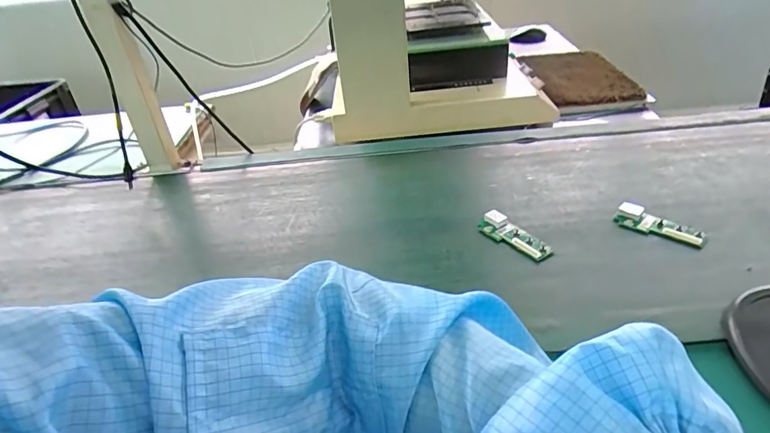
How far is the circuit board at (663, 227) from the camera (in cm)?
57.9
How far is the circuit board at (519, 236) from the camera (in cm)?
58.9
